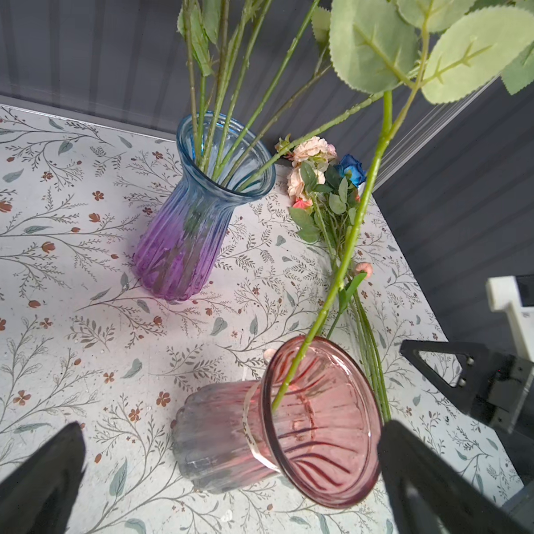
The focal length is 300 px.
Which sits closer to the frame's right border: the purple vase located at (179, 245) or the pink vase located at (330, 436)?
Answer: the pink vase
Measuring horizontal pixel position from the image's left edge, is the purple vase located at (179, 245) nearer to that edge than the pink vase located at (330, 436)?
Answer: yes
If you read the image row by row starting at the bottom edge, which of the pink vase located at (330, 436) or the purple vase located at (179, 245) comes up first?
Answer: the pink vase
